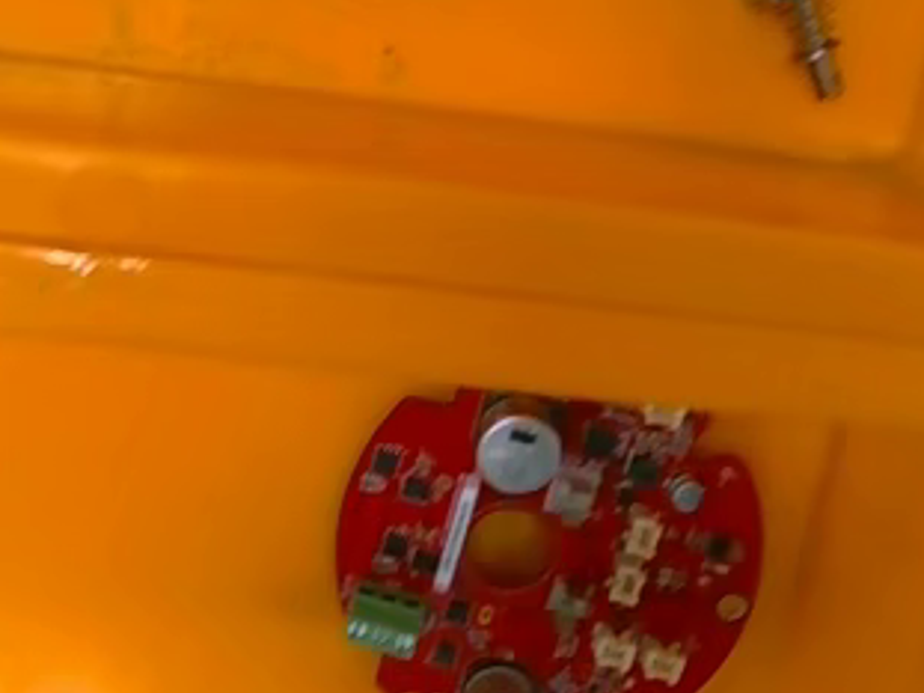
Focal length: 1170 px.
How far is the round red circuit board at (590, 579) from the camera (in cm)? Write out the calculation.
True size ≈ 9.1 cm
Opposite edges: (338, 555), (752, 595)
Apparent size = √((752 - 338)² + (595 - 555)²) = 416 px
Depth = focal length · true size / apparent size = 1170 · 9.1 / 416 = 25.6 cm
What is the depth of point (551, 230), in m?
0.175
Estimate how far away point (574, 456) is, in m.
0.248
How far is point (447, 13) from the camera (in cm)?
22.7
